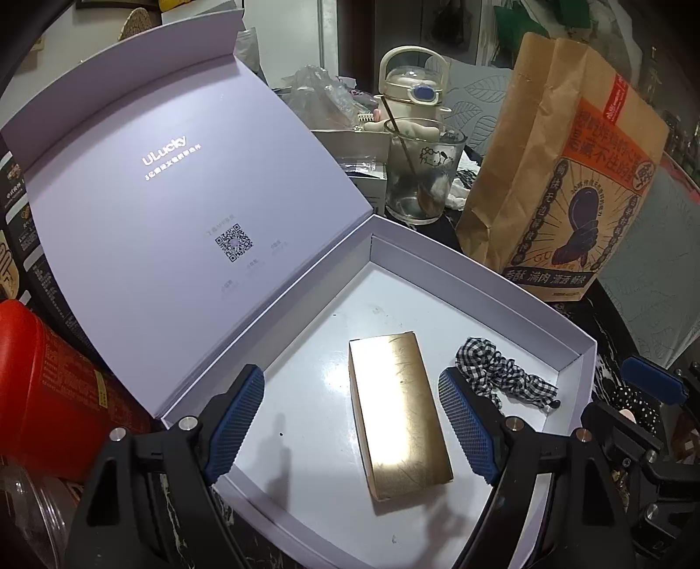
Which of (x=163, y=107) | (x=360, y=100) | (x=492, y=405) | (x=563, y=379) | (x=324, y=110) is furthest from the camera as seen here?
(x=360, y=100)

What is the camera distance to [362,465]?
154 mm

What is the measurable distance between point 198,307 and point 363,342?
4.07 inches

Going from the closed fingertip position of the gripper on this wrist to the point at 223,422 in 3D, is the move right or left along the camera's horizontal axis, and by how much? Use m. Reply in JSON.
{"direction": "left", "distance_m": 0.041}

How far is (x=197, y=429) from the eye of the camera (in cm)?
6.7

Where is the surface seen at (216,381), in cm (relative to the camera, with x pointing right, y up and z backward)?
(-8.3, -5.3, -14.8)

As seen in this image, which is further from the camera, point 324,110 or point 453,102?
point 453,102

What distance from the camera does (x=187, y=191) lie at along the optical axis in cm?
14.0

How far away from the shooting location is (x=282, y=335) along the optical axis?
191 millimetres

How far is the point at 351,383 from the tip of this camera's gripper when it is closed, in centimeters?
5.4

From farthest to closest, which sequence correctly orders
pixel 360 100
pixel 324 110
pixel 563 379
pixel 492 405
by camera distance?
pixel 360 100 → pixel 324 110 → pixel 563 379 → pixel 492 405

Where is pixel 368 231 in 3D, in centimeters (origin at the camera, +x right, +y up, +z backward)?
(1.6, 5.5, -22.3)

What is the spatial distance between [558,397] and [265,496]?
236mm

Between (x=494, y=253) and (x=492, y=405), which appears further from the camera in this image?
(x=494, y=253)

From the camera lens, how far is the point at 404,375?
0.503 feet

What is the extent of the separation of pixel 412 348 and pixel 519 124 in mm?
179

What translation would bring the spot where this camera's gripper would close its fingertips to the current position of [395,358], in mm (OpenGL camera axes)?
(29, -3, -30)

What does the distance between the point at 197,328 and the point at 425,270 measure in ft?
0.588

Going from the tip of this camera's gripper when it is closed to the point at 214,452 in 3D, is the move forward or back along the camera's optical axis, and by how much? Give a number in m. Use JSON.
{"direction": "back", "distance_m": 0.068}

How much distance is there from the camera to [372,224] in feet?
0.729

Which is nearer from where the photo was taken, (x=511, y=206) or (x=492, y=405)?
(x=492, y=405)

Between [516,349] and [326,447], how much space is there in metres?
0.176

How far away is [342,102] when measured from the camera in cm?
26.4

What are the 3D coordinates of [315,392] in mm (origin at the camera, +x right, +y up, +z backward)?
(-24, -70, -185)

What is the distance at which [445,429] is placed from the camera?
167mm

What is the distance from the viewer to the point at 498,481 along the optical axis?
0.170ft

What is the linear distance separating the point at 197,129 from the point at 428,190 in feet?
0.778
